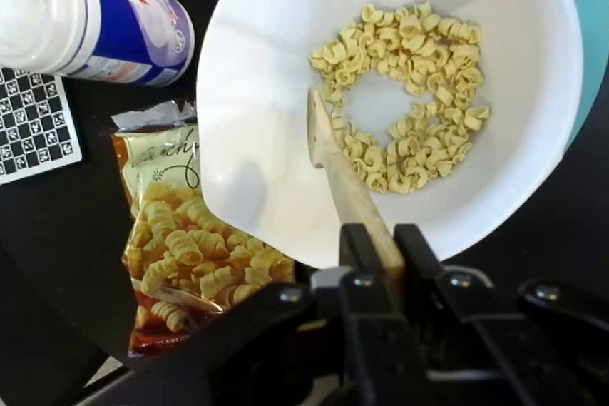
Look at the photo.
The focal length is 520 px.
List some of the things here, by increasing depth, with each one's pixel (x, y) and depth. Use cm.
pasta piece: [410, 26], 48.6 cm
pasta piece: [369, 14], 50.5 cm
pasta piece: [376, 181], 52.2 cm
pasta piece: [160, 220], 57.2 cm
pasta piece: [195, 209], 57.9 cm
pasta piece: [135, 260], 58.0 cm
pasta piece: [212, 246], 58.1 cm
pasta piece: [181, 245], 58.4 cm
pasta piece: [157, 272], 59.2 cm
pasta bag: [186, 267], 59.6 cm
pasta piece: [257, 277], 59.8 cm
pasta piece: [211, 285], 60.5 cm
pasta piece: [173, 317], 60.7 cm

